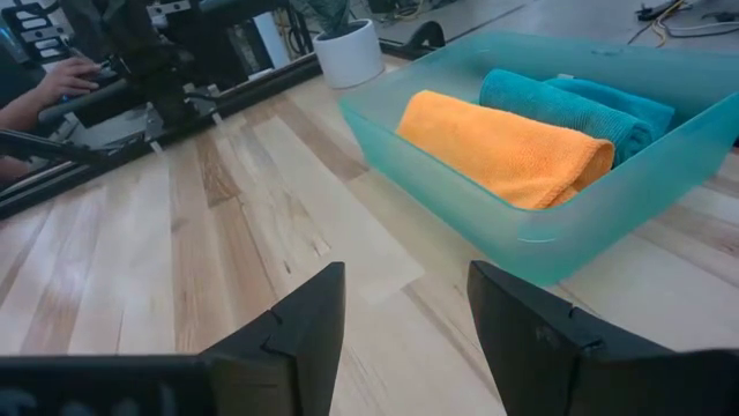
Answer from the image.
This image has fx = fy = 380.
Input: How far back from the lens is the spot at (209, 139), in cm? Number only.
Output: 58.7
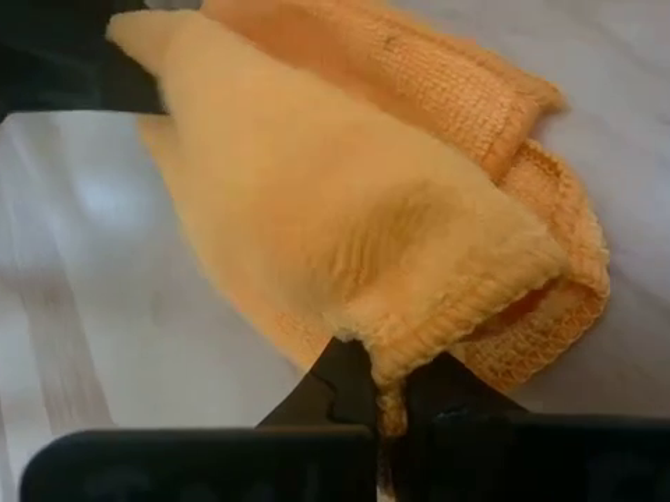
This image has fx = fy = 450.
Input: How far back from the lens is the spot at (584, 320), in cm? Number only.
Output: 9.1
